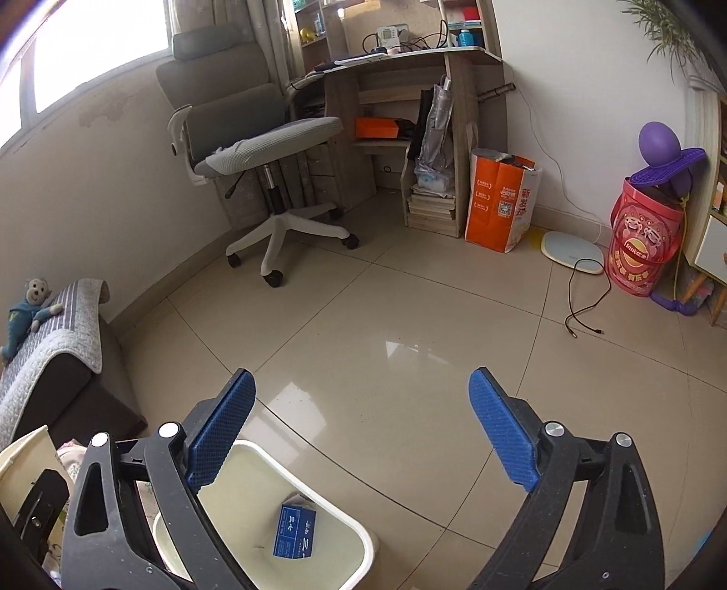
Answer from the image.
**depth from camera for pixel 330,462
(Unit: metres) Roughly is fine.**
about 0.49 metres

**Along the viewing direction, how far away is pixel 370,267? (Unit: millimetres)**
about 955 millimetres

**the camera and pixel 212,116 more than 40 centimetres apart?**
yes

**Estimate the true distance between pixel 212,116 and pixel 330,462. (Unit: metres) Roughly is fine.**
about 1.14 metres

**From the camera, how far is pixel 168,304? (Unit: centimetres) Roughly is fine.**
about 101 centimetres

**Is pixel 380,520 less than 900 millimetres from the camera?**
yes

